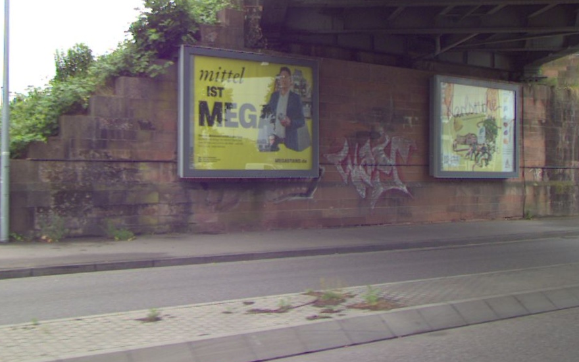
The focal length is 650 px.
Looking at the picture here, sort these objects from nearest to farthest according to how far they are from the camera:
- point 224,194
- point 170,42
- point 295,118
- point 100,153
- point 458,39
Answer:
1. point 100,153
2. point 170,42
3. point 224,194
4. point 295,118
5. point 458,39

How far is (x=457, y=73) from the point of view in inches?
804

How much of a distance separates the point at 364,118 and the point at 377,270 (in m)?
8.21

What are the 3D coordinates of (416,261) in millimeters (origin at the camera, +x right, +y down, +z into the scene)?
(2059, 1281, 11328)

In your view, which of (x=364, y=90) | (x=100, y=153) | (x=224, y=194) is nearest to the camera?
(x=100, y=153)

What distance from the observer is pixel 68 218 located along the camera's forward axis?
41.0ft

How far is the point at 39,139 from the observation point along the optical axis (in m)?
11.7

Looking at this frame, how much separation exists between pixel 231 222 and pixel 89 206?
11.8 ft

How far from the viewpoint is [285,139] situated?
624 inches

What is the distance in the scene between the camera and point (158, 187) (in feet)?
45.4

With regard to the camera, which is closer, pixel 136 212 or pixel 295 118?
pixel 136 212

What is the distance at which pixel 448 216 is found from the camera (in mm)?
20072

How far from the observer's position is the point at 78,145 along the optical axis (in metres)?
12.7

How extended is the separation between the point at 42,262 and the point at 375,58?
13.4 metres

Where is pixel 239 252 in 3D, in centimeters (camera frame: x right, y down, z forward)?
(-90, 121, 1152)

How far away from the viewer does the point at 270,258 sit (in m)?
11.6

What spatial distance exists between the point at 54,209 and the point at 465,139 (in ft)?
41.9

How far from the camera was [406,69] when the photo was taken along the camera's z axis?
62.3 ft

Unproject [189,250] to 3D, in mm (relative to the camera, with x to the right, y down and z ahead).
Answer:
(-1801, 1202, 11569)

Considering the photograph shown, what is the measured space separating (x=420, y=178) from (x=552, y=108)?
704 centimetres

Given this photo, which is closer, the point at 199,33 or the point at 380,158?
the point at 199,33

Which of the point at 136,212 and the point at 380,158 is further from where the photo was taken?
the point at 380,158

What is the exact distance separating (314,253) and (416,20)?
7954 mm
